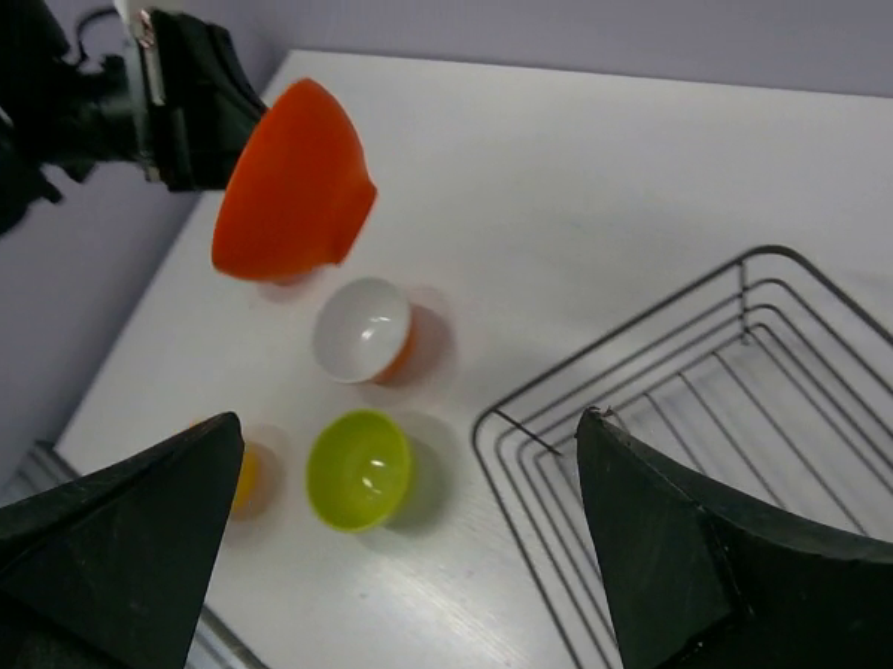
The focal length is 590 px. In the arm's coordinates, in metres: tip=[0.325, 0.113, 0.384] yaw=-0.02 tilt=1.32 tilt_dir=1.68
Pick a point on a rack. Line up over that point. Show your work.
Rack: at (755, 376)
Going straight down, the gripper lands at: (644, 551)
Error right in the image: about 0.101 m
Error up in the image: about 0.126 m
Image right, in the arm's axes = (cos(yaw), sin(yaw)) = (cos(-0.02), sin(-0.02)) = (1.000, -0.020)
Image up, in the arm's axes = (-sin(yaw), cos(yaw)) = (0.020, 1.000)
Move = error right * image right + error up * image up = 0.101 * (1.000, -0.020) + 0.126 * (0.020, 1.000) = (0.104, 0.124) m
New position = tip + move = (0.325, 0.113) + (0.104, 0.124) = (0.429, 0.237) m
Length of the move = sqrt(0.104^2 + 0.124^2) = 0.162 m
Already lined up (within 0.02 m)? 0.162 >= 0.02, so no
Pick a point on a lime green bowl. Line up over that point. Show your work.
Lime green bowl: at (361, 461)
Going straight down, the gripper lands at: (644, 551)
Error right in the image: about -0.247 m
Error up in the image: about 0.092 m
Image right, in the arm's axes = (cos(yaw), sin(yaw)) = (cos(-0.02), sin(-0.02)) = (1.000, -0.020)
Image up, in the arm's axes = (-sin(yaw), cos(yaw)) = (0.020, 1.000)
Move = error right * image right + error up * image up = -0.247 * (1.000, -0.020) + 0.092 * (0.020, 1.000) = (-0.245, 0.097) m
New position = tip + move = (0.325, 0.113) + (-0.245, 0.097) = (0.080, 0.210) m
Length of the move = sqrt((-0.245)^2 + 0.097^2) = 0.264 m
Already lined up (within 0.02 m)? 0.264 >= 0.02, so no
